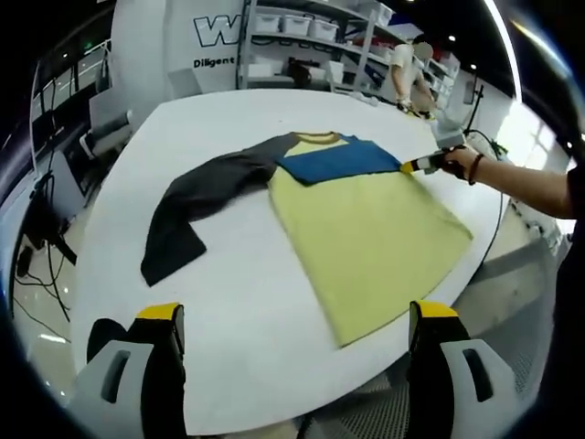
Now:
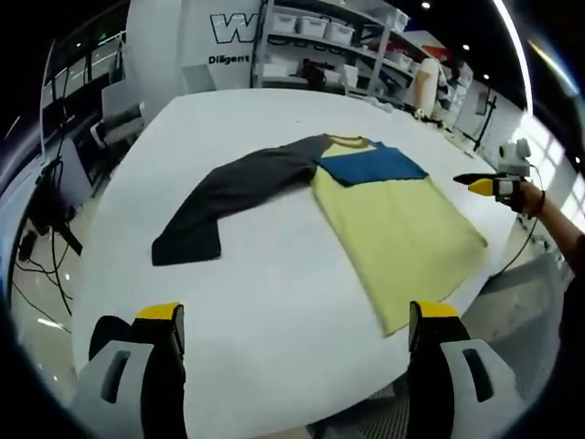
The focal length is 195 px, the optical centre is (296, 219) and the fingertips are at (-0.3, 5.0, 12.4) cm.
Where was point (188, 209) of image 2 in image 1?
[163, 218]
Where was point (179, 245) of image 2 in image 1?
[162, 252]
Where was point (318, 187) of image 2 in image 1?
[275, 188]
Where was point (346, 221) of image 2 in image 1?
[303, 222]
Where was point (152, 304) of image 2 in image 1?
[151, 304]
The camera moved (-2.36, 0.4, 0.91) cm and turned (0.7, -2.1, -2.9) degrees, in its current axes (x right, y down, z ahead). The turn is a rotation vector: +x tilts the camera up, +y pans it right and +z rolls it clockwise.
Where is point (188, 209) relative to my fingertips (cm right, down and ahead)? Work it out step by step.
In image 1: (163, 218)
Lens distortion: large, but it has little effect on this depth
Corrected for the turn = (163, 218) rotated by (-0.7, 2.1, 2.9) degrees = (173, 214)
Shift in x = 173 - 188 = -15 px
Pixels from centre = 173 - 296 = -123 px
Depth = (focal length * move right - pixels from centre * move ahead) / shift = (195 * (-2.36) - (-123) * 0.91) / (-15) = (-460.2 - (-111.93)) / (-15) = -348.27 / (-15) = 23.2 cm
Right of the camera ≈ -14.5 cm
Down from the camera ≈ -1.3 cm
Offset = (right, down, depth) - fingertips = (-14.5, -1.3, 23.2) - (-0.3, 5.0, 12.4) = (-14.2, -6.3, 10.8) cm
If I closed now, would that point be between the fingertips? no
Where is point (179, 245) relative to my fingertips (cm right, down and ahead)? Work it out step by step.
In image 1: (162, 252)
Lens distortion: too large to triangulate
Depth by eye ≈ 20.0 cm
Right of the camera ≈ -13.9 cm
Down from the camera ≈ 3.1 cm
Offset = (right, down, depth) - fingertips = (-13.9, 3.1, 20.0) - (-0.3, 5.0, 12.4) = (-13.6, -1.9, 7.6) cm
If I closed now, would that point be between the fingertips? no
